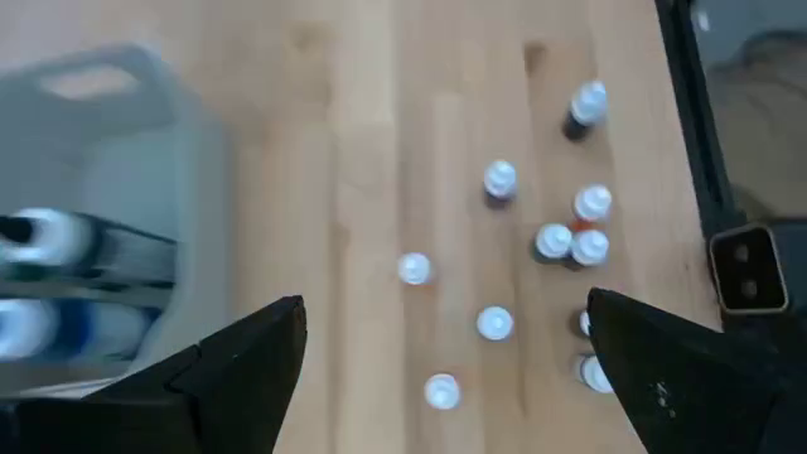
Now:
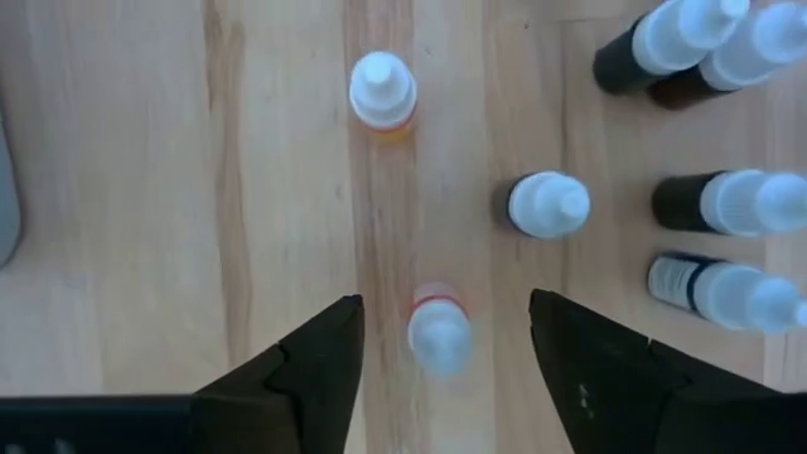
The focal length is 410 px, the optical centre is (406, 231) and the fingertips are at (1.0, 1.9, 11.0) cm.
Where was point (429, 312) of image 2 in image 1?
[436, 382]
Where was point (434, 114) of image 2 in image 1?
[445, 274]
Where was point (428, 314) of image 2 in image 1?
[436, 383]
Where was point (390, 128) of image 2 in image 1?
[418, 284]
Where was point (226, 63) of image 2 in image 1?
[339, 252]
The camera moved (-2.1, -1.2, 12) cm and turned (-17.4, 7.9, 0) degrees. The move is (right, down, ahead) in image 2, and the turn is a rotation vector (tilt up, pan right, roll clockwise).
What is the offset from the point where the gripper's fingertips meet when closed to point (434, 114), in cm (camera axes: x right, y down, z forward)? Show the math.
Same point in image 1: (445, 274)
Lens distortion: small
Without the rotation = (445, 274) rotated by (17.4, -7.9, 0) degrees = (388, 148)
Shift in x = 388 - 434 = -46 px
Pixels from centre = 388 - 406 = -18 px
Depth = (focal length * move right - pixels from centre * move ahead) / shift = (410 * (-2.1) - (-18) * 12) / (-46) = (-861 - (-216)) / (-46) = -645 / (-46) = 14.0 cm
Right of the camera = (x - centre x) * depth / focal length = (434 - 406) * 14.0 / 410 = 1.0 cm
Down from the camera = (y - centre y) * depth / focal length = (114 - 231) * 14.0 / 410 = -4.0 cm
Offset = (right, down, depth) - fingertips = (1.0, -4.0, 14.0) - (1.0, 1.9, 11.0) = (0.0, -5.9, 3.0) cm
Between the fingers? no
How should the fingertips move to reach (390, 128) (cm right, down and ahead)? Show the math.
Same point in image 1: (418, 284)
Lens distortion: small, but the parallax is too slight for a reliable depth
Depth by eye: about 10.9 cm
Right of the camera = (x - centre x) * depth / focal length = (390 - 406) * 10.9 / 410 = -0.4 cm
Down from the camera = (y - centre y) * depth / focal length = (128 - 231) * 10.9 / 410 = -2.7 cm
Offset = (right, down, depth) - fingertips = (-0.4, -2.7, 10.9) - (1.0, 1.9, 11.0) = (-1.4, -4.6, -0.1) cm
Between the fingers? no
